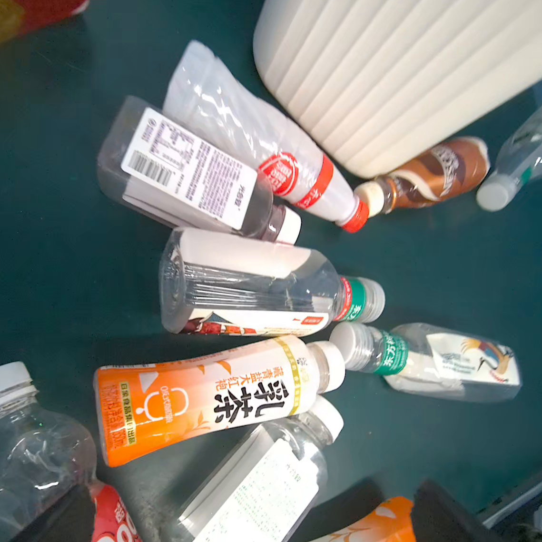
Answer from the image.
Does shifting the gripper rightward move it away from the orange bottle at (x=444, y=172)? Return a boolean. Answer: false
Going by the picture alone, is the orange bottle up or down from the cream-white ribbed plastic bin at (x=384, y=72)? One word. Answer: down
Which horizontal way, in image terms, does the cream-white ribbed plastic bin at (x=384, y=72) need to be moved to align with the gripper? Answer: left
